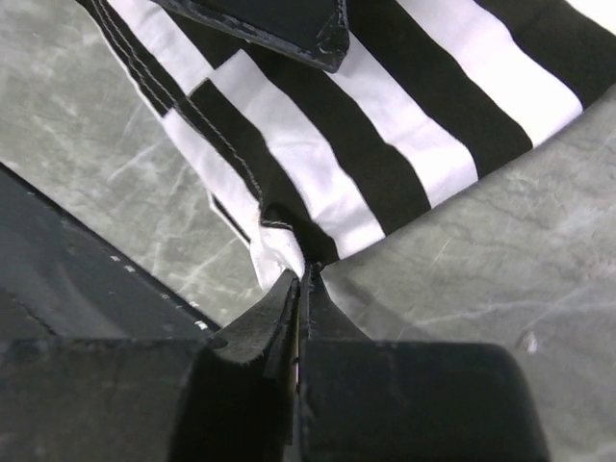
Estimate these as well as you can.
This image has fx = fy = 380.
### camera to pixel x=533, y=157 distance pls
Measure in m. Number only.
0.138

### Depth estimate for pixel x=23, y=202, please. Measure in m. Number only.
0.228

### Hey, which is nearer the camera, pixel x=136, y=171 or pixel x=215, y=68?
pixel x=215, y=68

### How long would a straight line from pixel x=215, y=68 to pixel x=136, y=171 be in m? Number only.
0.071

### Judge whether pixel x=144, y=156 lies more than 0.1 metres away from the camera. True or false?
true

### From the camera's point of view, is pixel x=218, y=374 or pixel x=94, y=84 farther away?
pixel x=94, y=84

